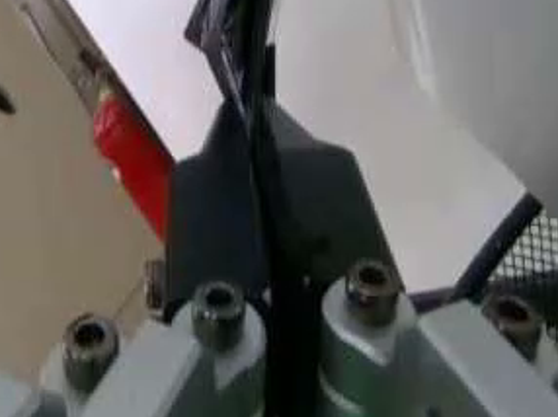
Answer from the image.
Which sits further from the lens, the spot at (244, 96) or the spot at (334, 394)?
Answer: spot at (244, 96)
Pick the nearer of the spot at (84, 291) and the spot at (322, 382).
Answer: spot at (322, 382)
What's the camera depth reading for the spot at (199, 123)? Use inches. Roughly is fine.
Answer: 33
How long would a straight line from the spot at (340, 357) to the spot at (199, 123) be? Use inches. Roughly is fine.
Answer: 30
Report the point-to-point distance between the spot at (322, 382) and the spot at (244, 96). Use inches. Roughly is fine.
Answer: 2
